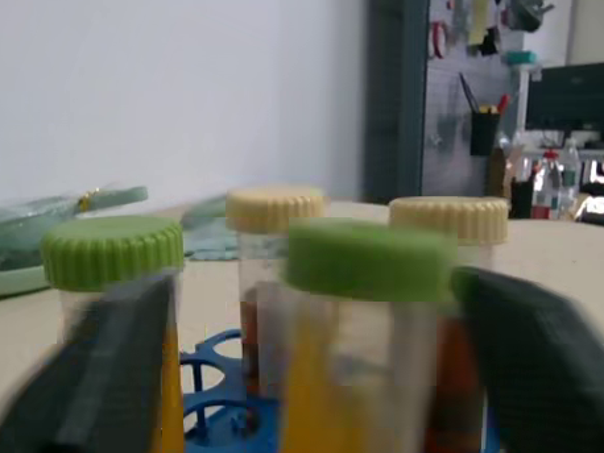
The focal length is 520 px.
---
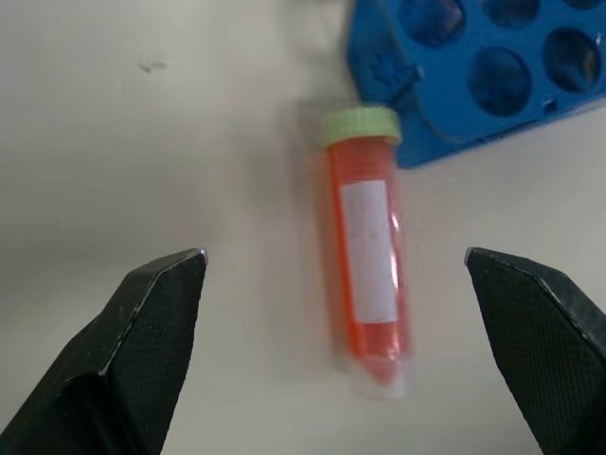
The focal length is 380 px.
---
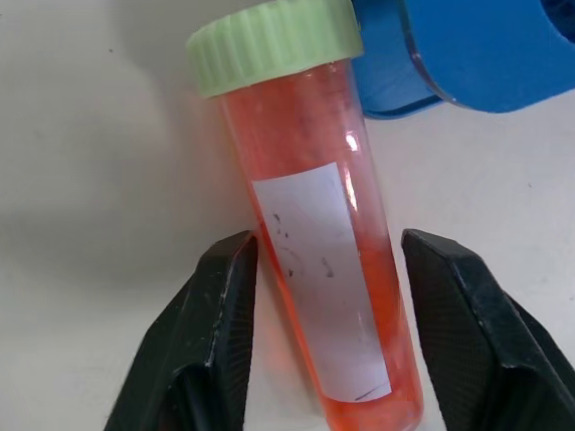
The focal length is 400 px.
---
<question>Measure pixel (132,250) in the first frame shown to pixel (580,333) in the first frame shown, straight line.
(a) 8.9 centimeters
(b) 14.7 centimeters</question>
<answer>a</answer>
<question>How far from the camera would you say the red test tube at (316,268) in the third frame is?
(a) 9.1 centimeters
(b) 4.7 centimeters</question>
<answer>a</answer>
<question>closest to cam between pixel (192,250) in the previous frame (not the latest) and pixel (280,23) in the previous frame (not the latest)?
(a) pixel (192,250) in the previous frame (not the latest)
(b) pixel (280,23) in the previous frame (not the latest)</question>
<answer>a</answer>
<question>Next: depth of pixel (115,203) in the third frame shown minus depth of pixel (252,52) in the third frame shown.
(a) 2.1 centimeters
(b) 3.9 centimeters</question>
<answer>a</answer>
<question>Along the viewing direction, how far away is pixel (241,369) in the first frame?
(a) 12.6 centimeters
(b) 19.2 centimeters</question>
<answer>b</answer>
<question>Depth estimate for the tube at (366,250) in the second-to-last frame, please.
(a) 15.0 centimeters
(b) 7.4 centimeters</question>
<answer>a</answer>
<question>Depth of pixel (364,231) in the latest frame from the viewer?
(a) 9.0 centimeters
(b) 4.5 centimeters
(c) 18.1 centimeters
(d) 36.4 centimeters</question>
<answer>a</answer>
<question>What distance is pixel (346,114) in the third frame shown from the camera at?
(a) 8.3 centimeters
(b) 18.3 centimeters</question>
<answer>a</answer>
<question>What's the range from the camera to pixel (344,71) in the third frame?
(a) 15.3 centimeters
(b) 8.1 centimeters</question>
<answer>b</answer>
